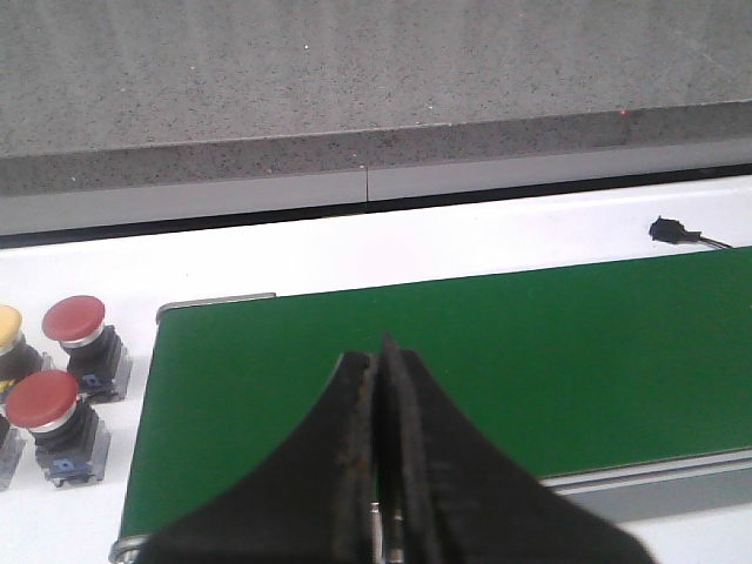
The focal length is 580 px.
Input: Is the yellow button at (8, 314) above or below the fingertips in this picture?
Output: above
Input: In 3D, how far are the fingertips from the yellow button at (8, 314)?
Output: 35.7 centimetres
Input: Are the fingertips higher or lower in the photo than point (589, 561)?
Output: higher
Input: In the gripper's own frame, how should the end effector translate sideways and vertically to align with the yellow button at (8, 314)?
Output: 23.6 centimetres left; 9.6 centimetres down
